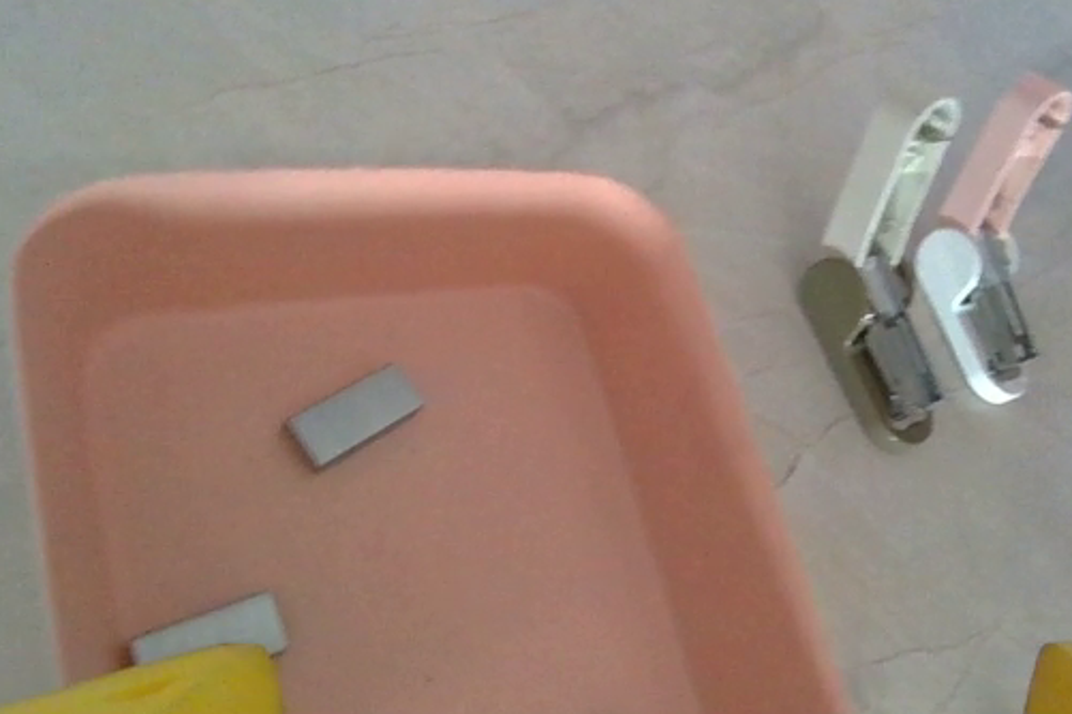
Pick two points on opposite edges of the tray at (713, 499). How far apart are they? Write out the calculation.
Real span ≈ 13.8 cm
Edges: (43, 525), (782, 525)
Span in pixels = 782 - 43 = 739 px
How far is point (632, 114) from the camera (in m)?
0.27
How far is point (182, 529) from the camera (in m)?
0.17
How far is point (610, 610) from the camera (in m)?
0.20
